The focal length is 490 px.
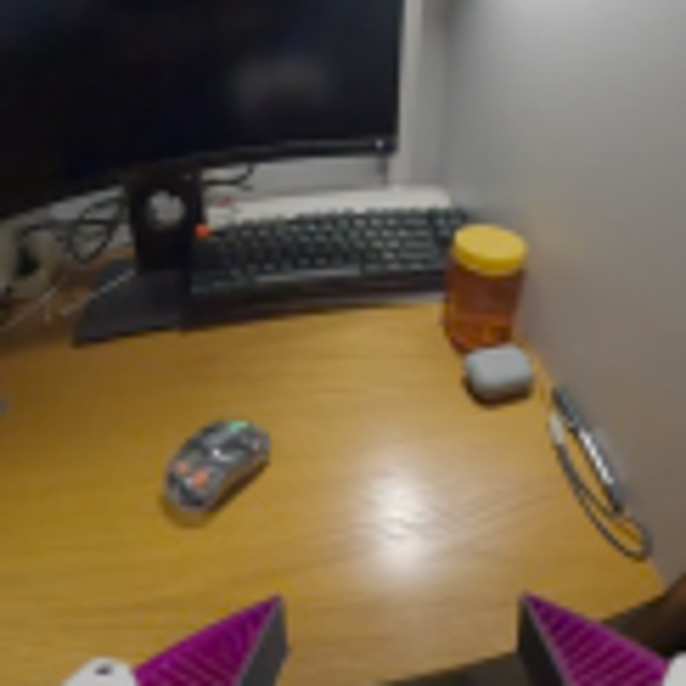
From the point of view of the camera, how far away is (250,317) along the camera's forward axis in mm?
577

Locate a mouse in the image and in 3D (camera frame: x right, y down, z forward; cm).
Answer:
[216,469], at (-10.4, 9.9, 38.1)

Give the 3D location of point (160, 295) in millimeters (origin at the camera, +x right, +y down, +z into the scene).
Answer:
(-236, -67, 603)

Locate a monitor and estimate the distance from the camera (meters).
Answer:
(160, 47), 0.395 meters

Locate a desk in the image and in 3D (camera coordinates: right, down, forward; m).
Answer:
[312,497], at (-0.027, 0.125, 0.389)

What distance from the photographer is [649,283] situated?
32.3 cm

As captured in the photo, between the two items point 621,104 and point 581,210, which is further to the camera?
point 581,210

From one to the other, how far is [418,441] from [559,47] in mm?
406

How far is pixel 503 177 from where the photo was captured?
538 mm

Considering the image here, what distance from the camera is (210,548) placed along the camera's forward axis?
1.156 feet

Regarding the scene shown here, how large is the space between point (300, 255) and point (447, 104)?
340 mm

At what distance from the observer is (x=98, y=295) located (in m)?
0.620

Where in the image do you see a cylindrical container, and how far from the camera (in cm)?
(486,283), 47.9 cm

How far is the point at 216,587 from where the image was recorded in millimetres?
326

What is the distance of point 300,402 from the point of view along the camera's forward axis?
47.2cm

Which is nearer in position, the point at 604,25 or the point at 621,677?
the point at 621,677

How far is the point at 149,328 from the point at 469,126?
1.577ft

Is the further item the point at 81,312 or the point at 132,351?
the point at 81,312

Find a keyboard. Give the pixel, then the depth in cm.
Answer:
[317, 255], 57.7 cm

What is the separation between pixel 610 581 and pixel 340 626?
21.7cm

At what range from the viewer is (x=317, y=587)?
12.86 inches

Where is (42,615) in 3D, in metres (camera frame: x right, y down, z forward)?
(-0.256, 0.203, 0.295)
